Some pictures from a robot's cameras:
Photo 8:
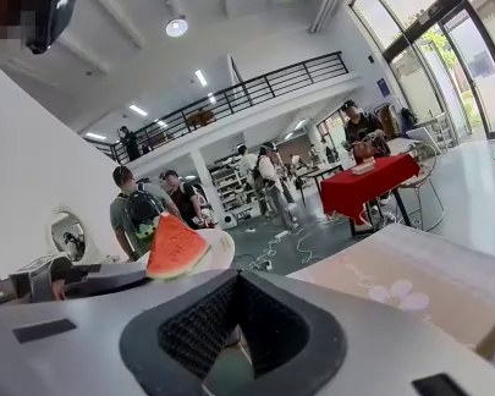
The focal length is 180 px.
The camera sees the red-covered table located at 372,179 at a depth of 138 cm.
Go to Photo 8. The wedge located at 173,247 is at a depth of 19 cm.
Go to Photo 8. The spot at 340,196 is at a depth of 167 cm.
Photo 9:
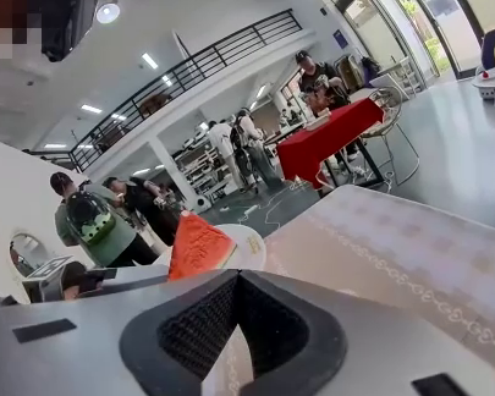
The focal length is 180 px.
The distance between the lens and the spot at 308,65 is 193 cm.
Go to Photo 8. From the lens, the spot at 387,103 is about 363 cm away.
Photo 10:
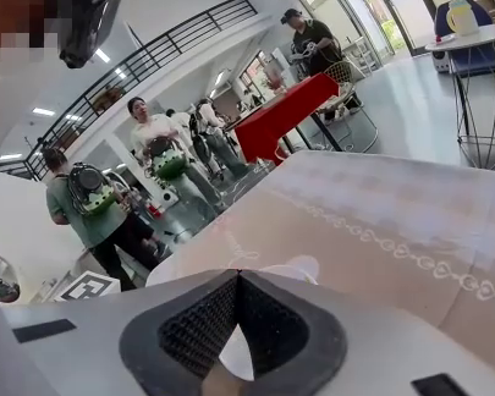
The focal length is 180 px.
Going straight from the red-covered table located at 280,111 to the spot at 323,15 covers 400 cm.
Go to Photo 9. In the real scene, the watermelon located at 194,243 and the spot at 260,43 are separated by 557 cm, point to point.
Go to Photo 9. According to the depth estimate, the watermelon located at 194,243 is 17 cm from the camera.
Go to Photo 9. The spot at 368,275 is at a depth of 28 cm.
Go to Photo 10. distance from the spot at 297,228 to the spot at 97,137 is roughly 498 cm
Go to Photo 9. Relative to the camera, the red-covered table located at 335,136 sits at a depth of 120 cm.
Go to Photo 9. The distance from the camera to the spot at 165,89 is 413 cm.
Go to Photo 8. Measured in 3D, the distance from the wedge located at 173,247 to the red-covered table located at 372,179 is 165 cm.
